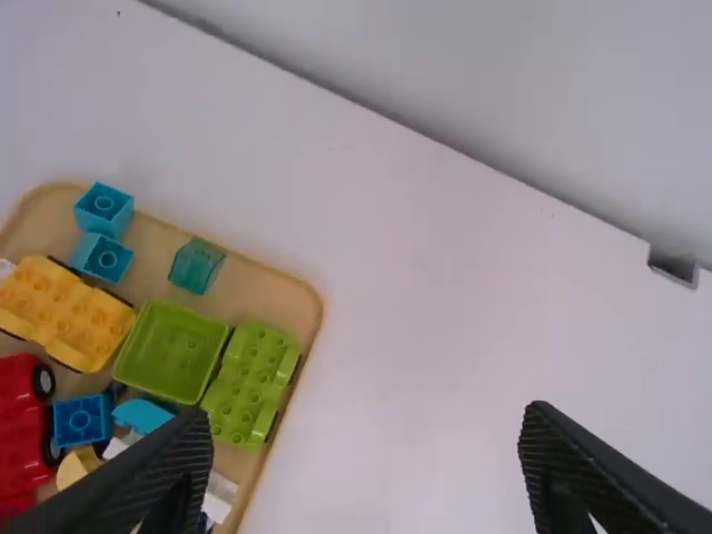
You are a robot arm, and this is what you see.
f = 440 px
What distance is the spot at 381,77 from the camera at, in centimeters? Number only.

43.9

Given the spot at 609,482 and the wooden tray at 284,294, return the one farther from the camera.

wooden tray at 284,294

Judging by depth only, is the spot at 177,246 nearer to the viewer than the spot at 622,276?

yes

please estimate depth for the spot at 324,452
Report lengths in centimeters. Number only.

37.3

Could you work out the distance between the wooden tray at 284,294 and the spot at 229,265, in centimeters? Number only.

5.5

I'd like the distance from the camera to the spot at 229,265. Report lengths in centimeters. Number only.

38.8

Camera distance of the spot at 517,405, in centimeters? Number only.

41.9

